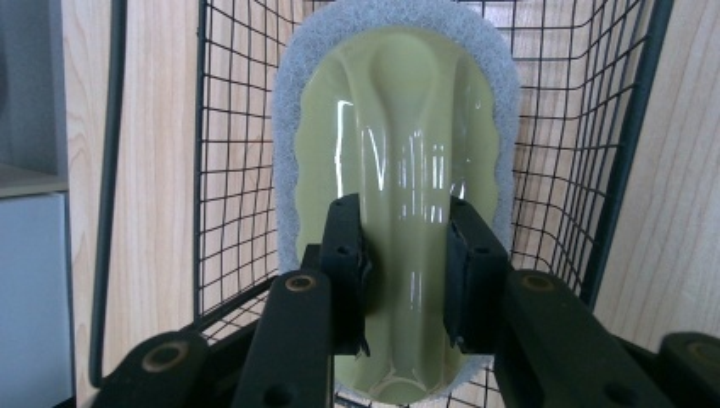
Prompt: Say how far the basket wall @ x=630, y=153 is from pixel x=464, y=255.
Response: Around 5.1 cm.

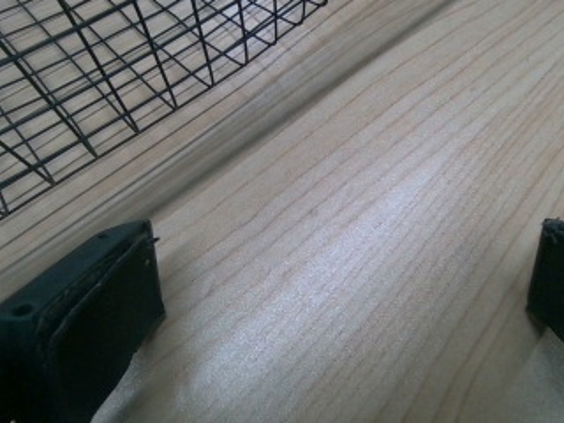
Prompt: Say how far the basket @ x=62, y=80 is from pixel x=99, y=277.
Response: Around 10.1 cm.

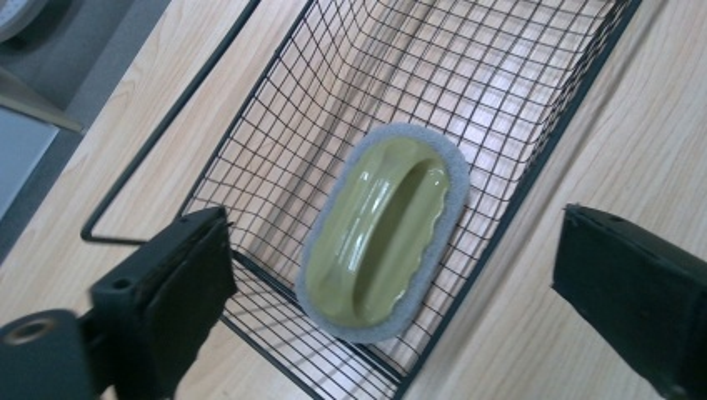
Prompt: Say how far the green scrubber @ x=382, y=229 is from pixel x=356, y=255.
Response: Around 2.1 cm.

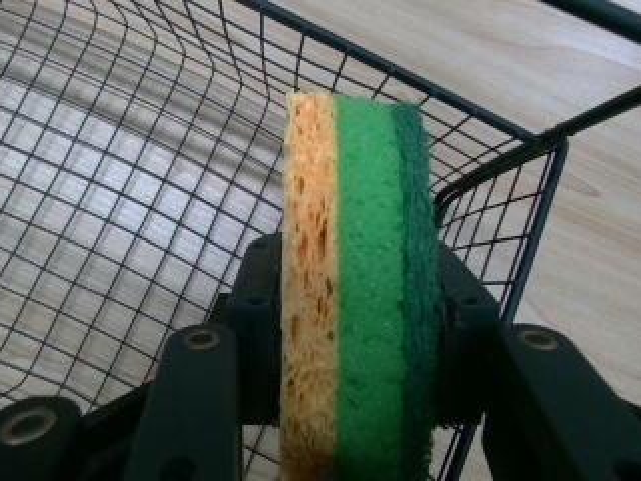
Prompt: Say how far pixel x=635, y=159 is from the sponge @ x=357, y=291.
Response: Around 20.7 cm.

